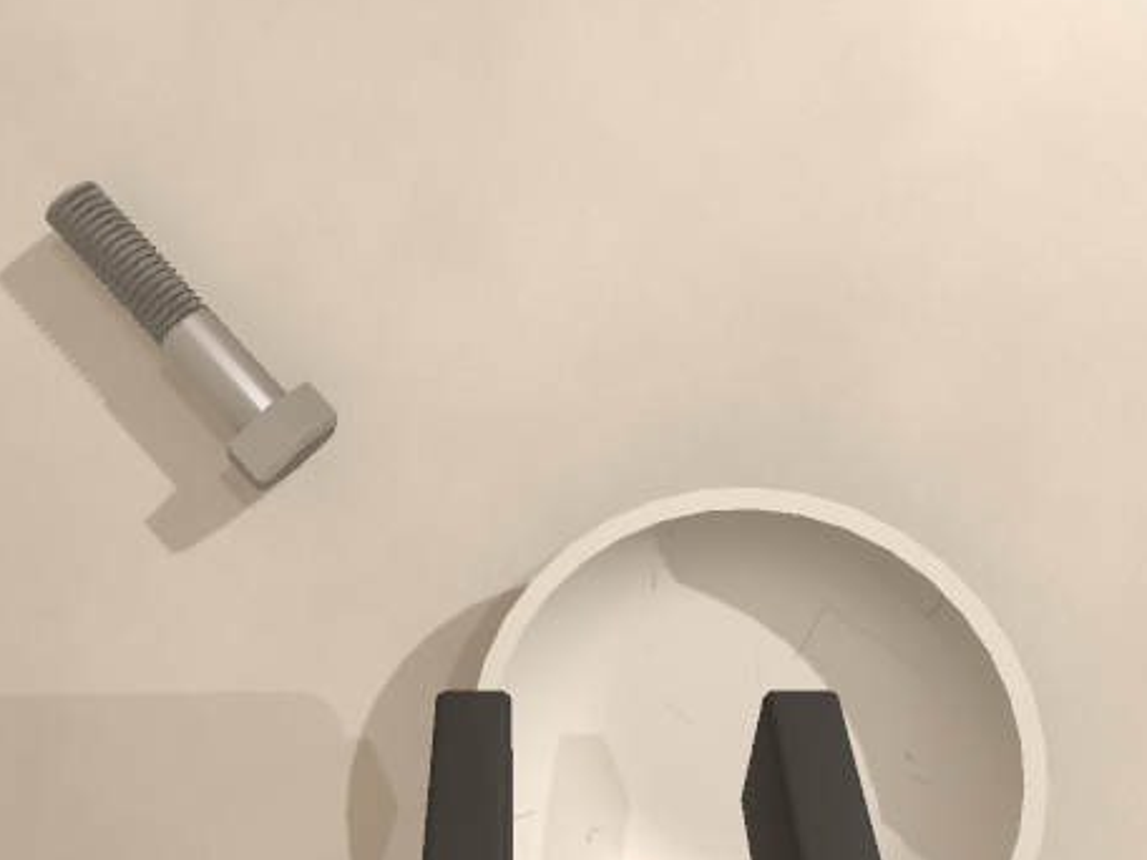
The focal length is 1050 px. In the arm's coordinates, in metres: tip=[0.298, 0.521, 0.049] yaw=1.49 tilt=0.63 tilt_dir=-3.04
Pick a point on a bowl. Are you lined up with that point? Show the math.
Bowl: at (682, 687)
Spot straight below the gripper: (644, 602)
Offset right in the picture ≈ 0.006 m
Offset up in the picture ≈ -0.014 m
Picture right, in the arm's axes = (cos(yaw), sin(yaw)) = (cos(1.49), sin(1.49)) = (0.081, 0.997)
Picture up, in the arm's axes = (-sin(yaw), cos(yaw)) = (-0.997, 0.081)
Move = offset right · picture right + offset up · picture up = 0.006 · (0.081, 0.997) + (-0.014) · (-0.997, 0.081) = (0.014, 0.005) m
Goal = tip + move = (0.298, 0.521) + (0.014, 0.005) = (0.312, 0.526) m
Distance to move = √(0.014² + 0.005²) = 0.015 m
Lined up (within 0.02 m)? 0.015 < 0.02, so yes
